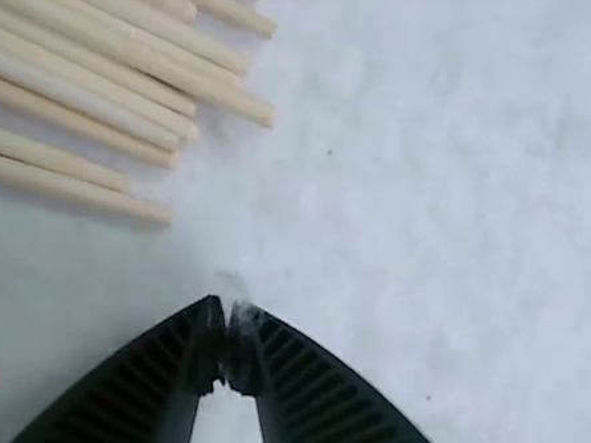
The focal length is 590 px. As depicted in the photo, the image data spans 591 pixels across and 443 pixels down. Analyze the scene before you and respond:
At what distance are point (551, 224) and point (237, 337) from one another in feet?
0.32

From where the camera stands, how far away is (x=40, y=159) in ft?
0.44

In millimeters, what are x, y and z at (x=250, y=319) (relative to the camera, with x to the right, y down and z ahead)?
(-9, 20, 123)

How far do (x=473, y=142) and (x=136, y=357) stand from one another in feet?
0.35

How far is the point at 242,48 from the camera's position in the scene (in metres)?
0.15

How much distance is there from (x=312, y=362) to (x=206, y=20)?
3.56 inches

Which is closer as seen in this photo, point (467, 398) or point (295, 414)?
point (295, 414)

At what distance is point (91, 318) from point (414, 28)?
11.3 cm

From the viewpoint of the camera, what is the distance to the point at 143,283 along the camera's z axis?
141 mm

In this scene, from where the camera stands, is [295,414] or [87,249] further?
[87,249]

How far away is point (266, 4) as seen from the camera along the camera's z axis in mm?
155

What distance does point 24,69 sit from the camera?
0.439 feet

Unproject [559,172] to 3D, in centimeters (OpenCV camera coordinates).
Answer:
(7.4, -1.4, 17.2)

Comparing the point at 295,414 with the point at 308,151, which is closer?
the point at 295,414

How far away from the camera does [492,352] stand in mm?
161

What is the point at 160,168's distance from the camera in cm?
14.5

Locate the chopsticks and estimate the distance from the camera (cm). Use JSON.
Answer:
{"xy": [33, 57], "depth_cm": 13.5}

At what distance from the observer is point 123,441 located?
3.52 inches
